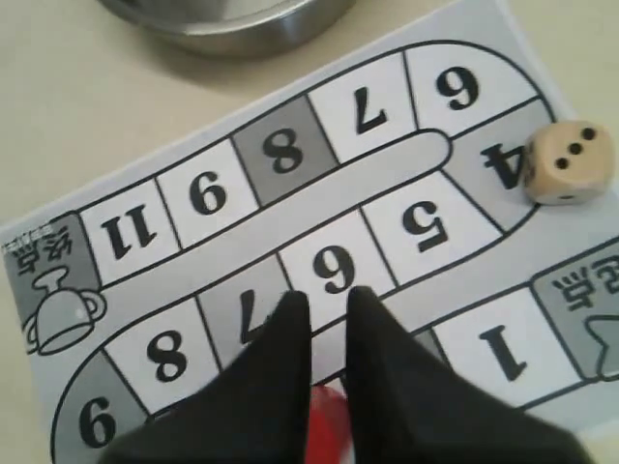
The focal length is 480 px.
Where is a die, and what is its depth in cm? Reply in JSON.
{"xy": [568, 166], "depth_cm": 19.9}
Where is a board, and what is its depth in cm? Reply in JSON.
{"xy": [370, 174], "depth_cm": 24.5}
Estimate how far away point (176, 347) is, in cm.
24.2
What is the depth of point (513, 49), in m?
0.25
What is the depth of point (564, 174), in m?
0.20
